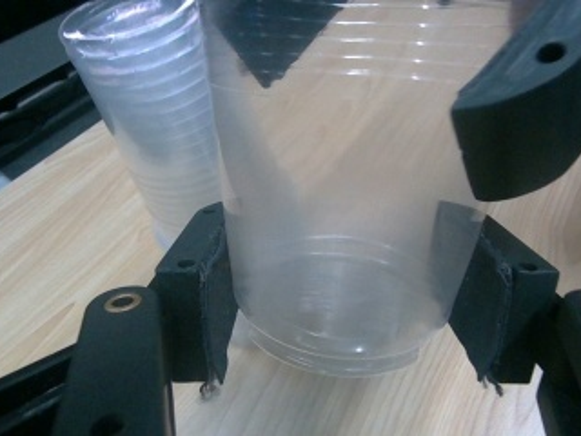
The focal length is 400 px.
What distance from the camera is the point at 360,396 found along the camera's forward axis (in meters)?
0.210

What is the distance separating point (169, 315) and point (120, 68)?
0.084m

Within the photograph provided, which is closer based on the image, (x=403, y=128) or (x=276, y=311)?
(x=403, y=128)

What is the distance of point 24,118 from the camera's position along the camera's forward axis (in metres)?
1.782

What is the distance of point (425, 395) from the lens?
20.4 centimetres

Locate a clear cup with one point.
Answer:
(334, 209)

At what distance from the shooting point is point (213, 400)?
0.732ft

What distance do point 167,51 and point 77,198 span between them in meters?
0.299

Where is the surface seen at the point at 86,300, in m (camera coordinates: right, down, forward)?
(-0.148, 0.060, 0.288)

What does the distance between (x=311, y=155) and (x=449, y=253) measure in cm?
3.5

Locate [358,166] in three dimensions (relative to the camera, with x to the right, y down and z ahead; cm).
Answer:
(1.2, -0.9, 6.9)

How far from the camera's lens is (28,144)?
163.1 cm

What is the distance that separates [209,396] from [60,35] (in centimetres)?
19.0

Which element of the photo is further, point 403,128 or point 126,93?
point 126,93

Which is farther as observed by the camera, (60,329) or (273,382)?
(60,329)

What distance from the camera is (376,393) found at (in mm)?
210

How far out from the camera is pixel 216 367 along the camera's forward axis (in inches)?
3.23

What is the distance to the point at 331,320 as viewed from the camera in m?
0.086
